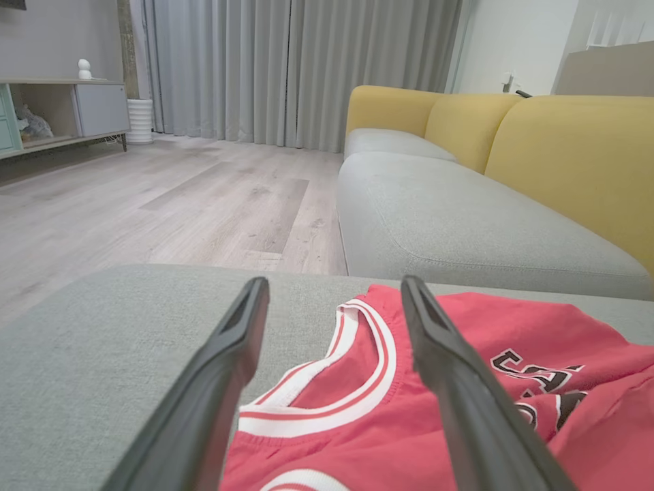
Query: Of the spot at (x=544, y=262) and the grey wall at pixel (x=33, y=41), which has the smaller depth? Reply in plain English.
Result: The spot at (x=544, y=262), by the look of it.
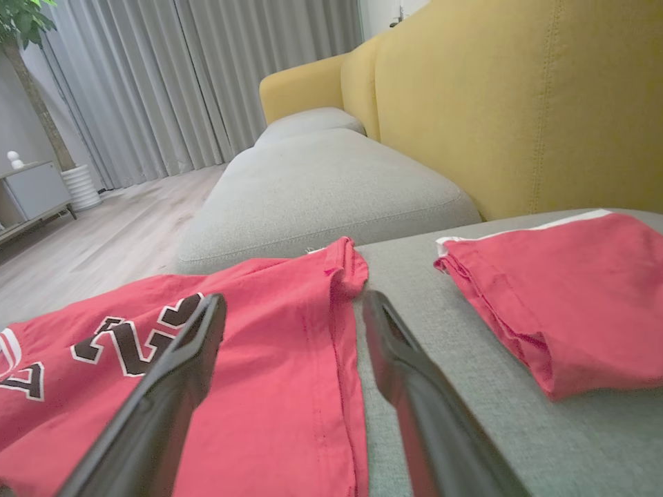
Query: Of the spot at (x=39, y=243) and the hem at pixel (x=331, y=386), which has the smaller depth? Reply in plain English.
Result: The hem at pixel (x=331, y=386), by the look of it.
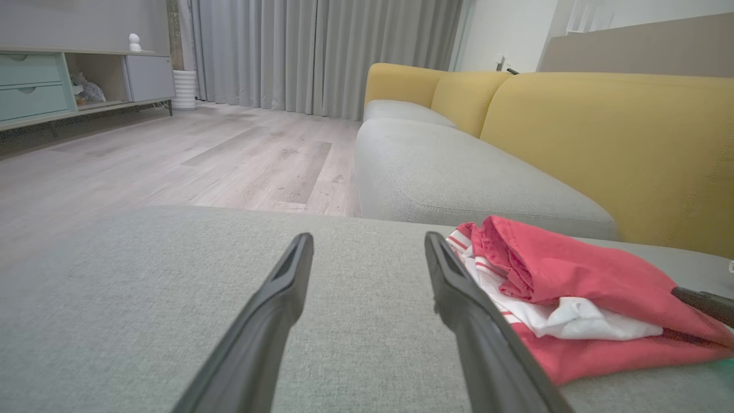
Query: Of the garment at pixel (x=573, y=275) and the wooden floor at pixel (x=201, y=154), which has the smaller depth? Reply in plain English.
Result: The garment, by the look of it.
